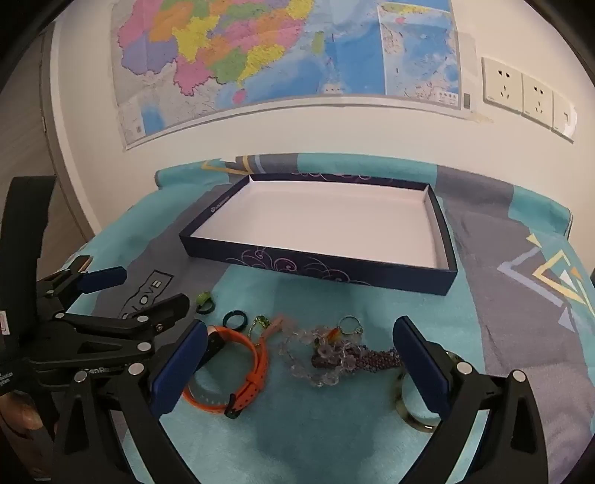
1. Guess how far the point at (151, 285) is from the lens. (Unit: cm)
23.1 centimeters
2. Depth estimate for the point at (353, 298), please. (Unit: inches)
7.6 inches
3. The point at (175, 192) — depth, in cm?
46.4 centimeters
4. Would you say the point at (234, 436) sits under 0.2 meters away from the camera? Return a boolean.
true
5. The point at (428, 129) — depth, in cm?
29.6 centimeters
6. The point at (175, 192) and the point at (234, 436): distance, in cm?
50.9 centimeters
